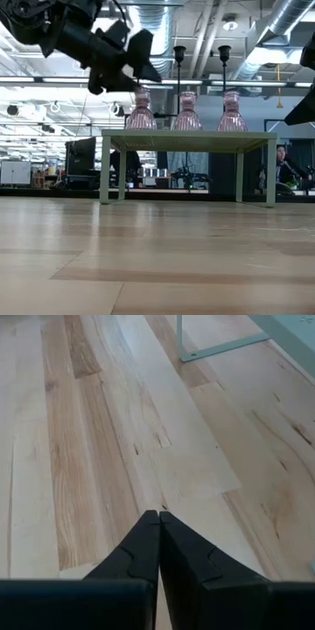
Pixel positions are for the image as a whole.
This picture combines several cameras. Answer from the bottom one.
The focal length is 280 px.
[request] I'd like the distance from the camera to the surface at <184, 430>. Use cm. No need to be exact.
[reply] 30 centimetres
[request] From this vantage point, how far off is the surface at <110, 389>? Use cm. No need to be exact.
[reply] 36 centimetres
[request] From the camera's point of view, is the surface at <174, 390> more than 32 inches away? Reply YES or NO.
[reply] NO
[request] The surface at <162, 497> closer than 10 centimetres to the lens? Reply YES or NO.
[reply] NO
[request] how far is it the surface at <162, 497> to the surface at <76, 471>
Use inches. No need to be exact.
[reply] 4 inches
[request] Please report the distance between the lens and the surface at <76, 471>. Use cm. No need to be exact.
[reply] 29 centimetres
